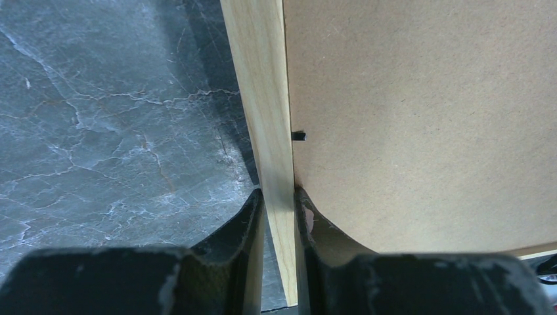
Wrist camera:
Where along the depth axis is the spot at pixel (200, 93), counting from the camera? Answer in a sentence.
The spot at pixel (200, 93) is at a depth of 103 mm.

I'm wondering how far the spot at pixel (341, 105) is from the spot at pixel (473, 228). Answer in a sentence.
The actual distance between the spot at pixel (473, 228) and the spot at pixel (341, 105) is close to 190 mm.

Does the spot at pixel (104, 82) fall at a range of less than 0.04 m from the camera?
Nope

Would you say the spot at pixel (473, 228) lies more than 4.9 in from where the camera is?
Yep

